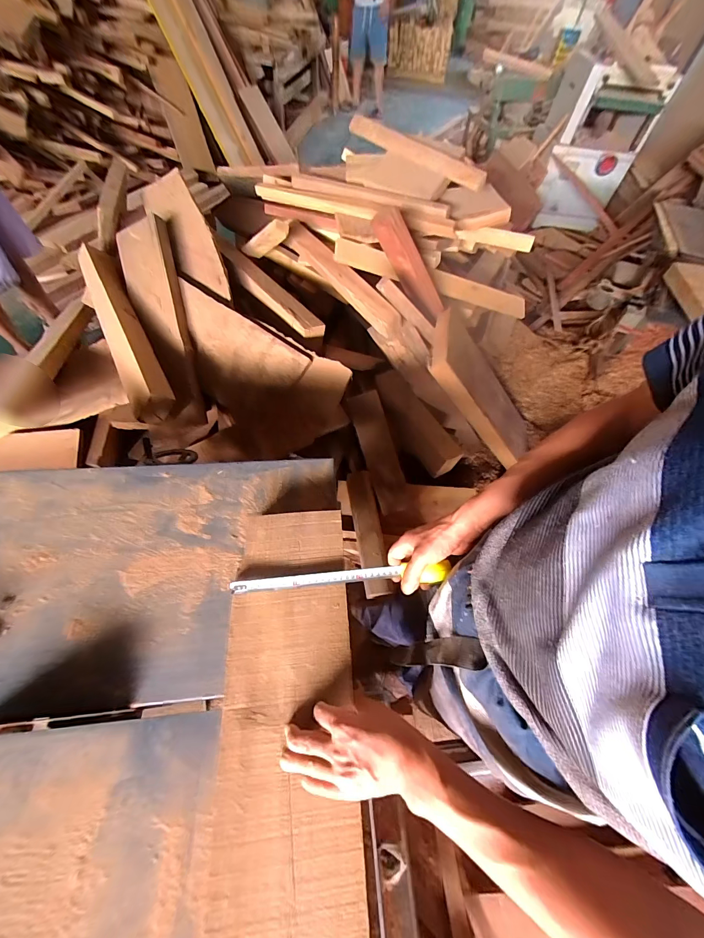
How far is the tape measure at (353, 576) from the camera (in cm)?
53.2
